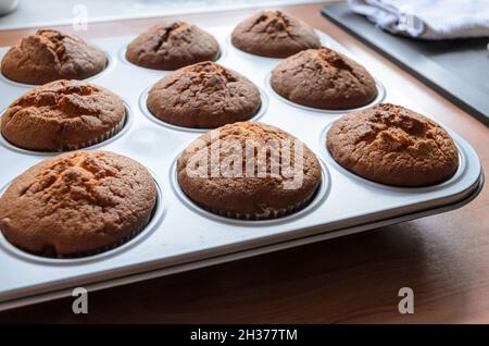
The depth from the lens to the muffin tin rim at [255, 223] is 362 mm.
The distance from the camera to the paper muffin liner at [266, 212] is 369 mm.
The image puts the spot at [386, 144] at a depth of 402 mm.
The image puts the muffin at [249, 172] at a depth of 382 mm.
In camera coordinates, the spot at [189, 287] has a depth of 364 mm.
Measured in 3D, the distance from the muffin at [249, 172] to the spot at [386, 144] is 75 mm.
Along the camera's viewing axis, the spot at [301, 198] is 377 mm out.
